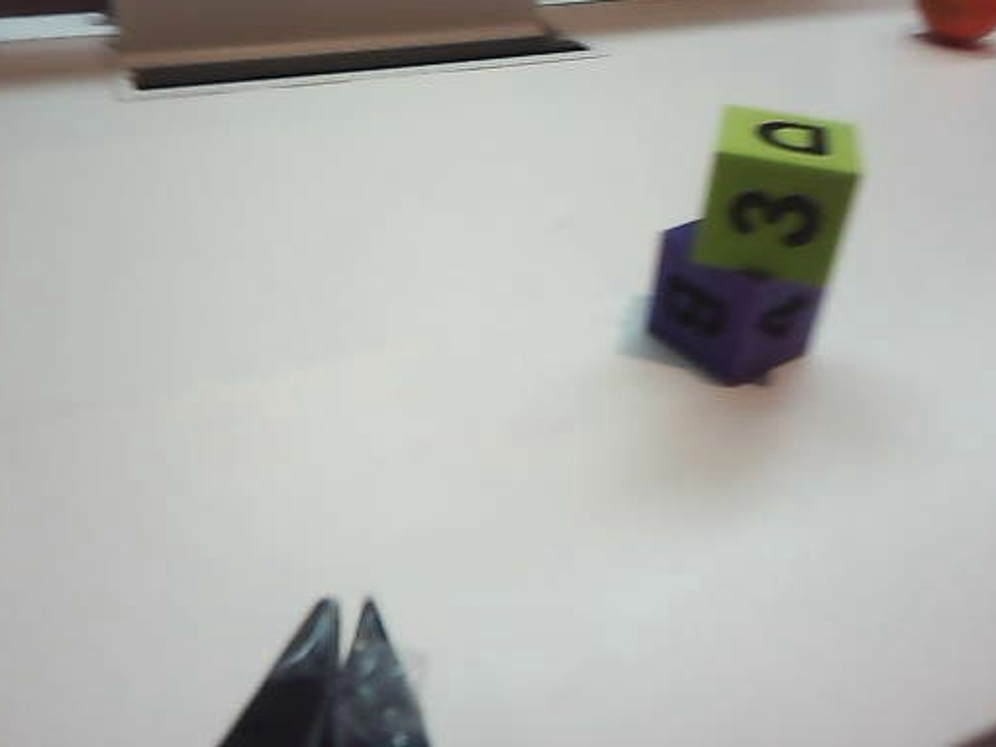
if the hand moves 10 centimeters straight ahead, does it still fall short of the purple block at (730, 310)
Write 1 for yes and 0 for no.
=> 1
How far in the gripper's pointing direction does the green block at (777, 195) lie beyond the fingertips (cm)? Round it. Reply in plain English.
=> It's 24 centimeters.
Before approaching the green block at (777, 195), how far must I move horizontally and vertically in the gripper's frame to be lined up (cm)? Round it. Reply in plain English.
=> In the gripper's frame, pointing the fingers straight at the green block at (777, 195) calls for a shift of 13 centimeters to the right and 5 centimeters down.
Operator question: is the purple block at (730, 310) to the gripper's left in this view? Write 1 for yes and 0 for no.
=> 0
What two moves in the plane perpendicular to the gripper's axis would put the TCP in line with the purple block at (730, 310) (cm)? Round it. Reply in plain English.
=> Shift 12 centimeters to the right and 10 centimeters down.
